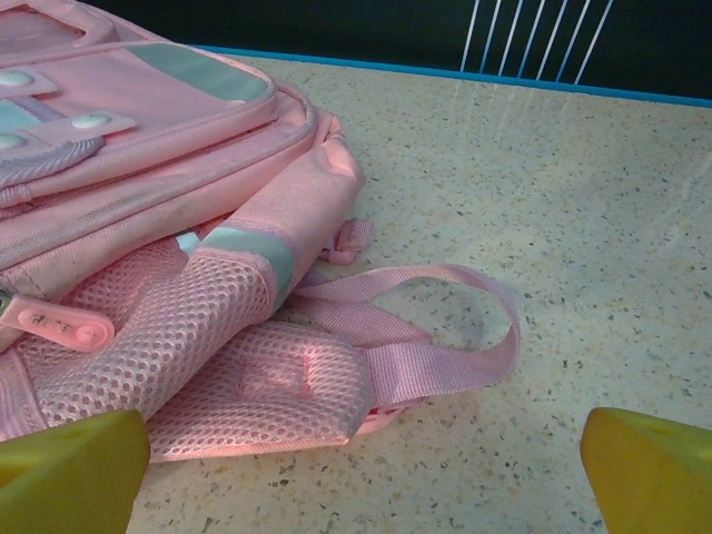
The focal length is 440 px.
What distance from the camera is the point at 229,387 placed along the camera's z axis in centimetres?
14.6

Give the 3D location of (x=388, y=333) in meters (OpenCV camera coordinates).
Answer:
(0.014, 0.028, 0.197)

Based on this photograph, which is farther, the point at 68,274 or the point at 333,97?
the point at 333,97

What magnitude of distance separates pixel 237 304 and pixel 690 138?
0.388 m

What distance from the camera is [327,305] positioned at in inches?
8.02

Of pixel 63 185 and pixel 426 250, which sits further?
pixel 426 250

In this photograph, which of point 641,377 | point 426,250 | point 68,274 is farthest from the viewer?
point 426,250

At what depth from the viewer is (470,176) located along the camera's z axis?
0.288 meters

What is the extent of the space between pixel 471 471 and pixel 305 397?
0.229 feet

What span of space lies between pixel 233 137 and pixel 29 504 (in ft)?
0.535

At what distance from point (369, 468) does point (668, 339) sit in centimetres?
15.8

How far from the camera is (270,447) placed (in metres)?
0.132

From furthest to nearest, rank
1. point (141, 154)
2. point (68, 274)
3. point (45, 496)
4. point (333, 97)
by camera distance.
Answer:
point (333, 97), point (141, 154), point (68, 274), point (45, 496)

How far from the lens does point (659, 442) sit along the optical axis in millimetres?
73

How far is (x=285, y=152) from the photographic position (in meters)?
0.195

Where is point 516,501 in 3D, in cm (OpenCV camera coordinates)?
(5.7, 8.3, 15.5)

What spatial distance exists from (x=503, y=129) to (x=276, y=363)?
0.269 metres

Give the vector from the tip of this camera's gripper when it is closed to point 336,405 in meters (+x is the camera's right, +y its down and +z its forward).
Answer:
(-0.008, 0.008, 0.046)

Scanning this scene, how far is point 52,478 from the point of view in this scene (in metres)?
0.068

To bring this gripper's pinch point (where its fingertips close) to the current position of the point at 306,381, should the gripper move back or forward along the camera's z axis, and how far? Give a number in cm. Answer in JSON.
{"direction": "forward", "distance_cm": 5.7}

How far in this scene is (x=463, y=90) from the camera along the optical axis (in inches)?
14.79

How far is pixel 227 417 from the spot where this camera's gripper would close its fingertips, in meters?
0.061

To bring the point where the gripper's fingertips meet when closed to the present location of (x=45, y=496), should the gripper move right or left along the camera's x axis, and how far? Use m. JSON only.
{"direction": "left", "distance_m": 0.050}

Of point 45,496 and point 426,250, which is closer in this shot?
point 45,496

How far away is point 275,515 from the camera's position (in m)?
0.148

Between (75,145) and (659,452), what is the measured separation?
7.38 inches

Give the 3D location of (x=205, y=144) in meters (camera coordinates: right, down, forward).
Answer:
(-0.065, -0.054, 0.184)
